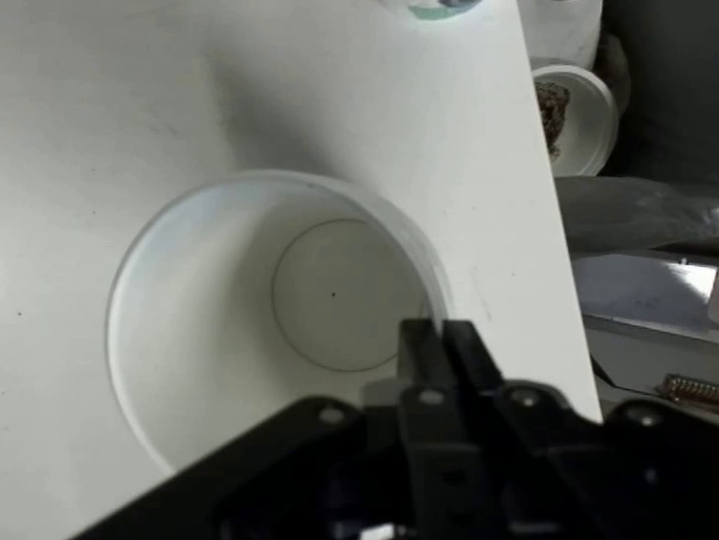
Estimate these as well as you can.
The camera is separated from the surface at (264, 386) by 24cm.
The camera is separated from the surface at (193, 41) by 33cm.
The camera is separated from the surface at (140, 310) by 20cm.
The camera is separated from the surface at (43, 304) by 34cm.
The camera is separated from the surface at (231, 423) by 22cm.
